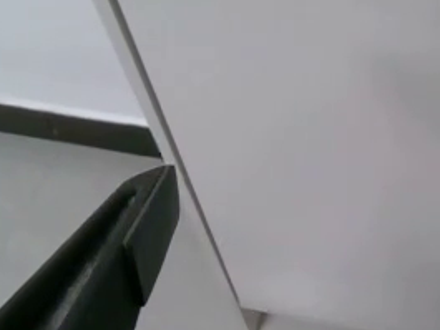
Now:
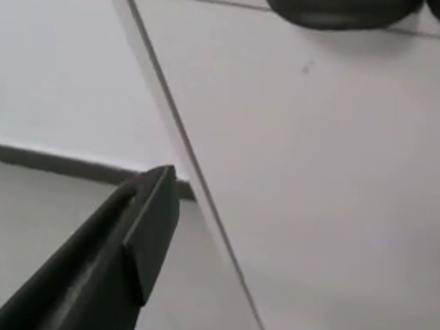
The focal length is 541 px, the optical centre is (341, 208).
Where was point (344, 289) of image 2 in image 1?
[330, 153]
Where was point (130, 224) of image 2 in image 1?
on the gripper
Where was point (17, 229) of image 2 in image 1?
out of view
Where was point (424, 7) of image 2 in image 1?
out of view
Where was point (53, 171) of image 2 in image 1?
out of view
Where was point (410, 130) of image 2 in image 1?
out of view
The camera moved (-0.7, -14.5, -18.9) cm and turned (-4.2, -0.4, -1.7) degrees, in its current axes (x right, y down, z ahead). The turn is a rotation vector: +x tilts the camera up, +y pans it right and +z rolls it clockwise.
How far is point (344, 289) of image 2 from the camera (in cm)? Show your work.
Match in image 1: (330, 153)
Lens distortion: small
Without the rotation = (330, 153) rotated by (4.2, 0.4, 1.7) degrees = (336, 112)
Shift in y = 112 - 289 = -177 px
Pixels from centre = 112 - 208 = -96 px
Depth = (focal length · move down - pixels from centre · move ahead) / shift = (541 · (-14.5) - (-96) · (-18.9)) / (-177) = (-7844.5 - 1814.4) / (-177) = -9658.9 / (-177) = 54.6 cm
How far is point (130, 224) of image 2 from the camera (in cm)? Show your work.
Match in image 1: it moves with the camera, so can't triangulate
Estimated depth ≈ 10.6 cm
